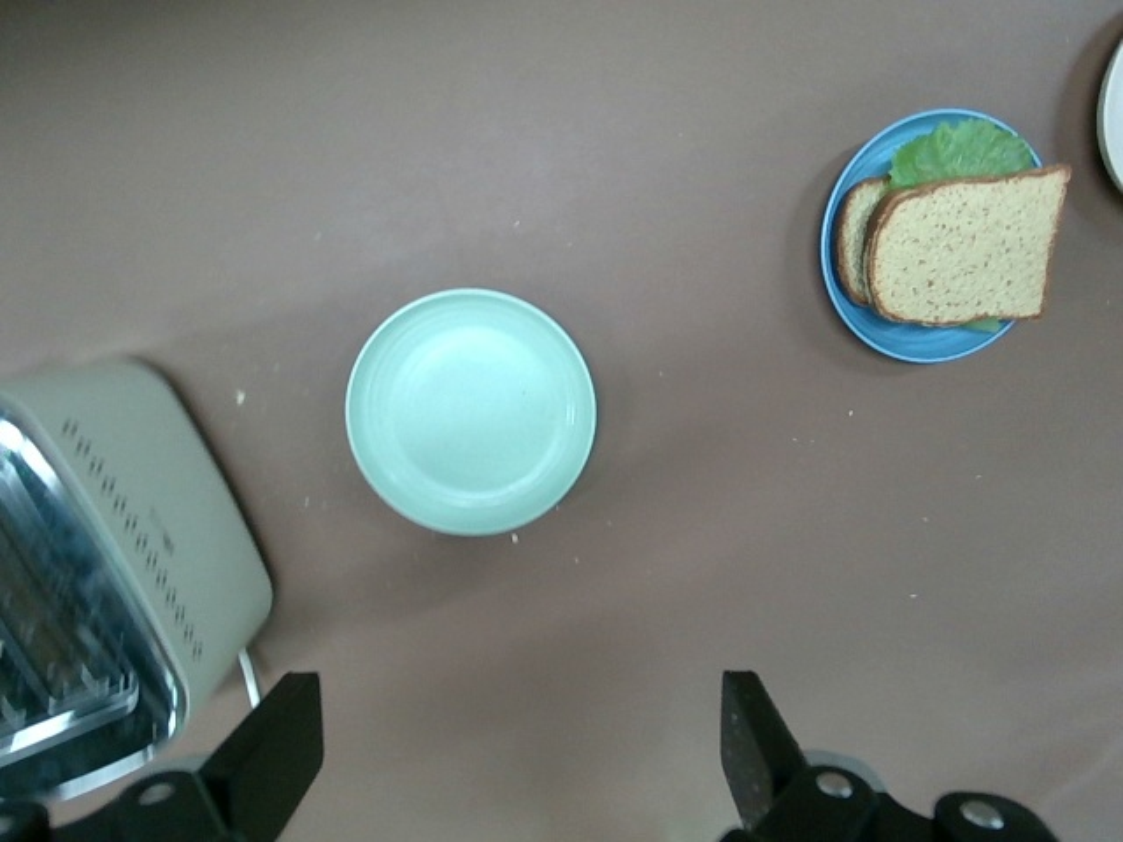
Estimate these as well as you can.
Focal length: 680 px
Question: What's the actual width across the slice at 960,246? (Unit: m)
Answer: 0.139 meters

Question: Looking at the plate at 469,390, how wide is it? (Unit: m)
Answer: 0.200 meters

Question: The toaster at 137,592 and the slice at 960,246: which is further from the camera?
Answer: The slice

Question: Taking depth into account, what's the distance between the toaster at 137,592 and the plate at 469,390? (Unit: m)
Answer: 0.268 meters

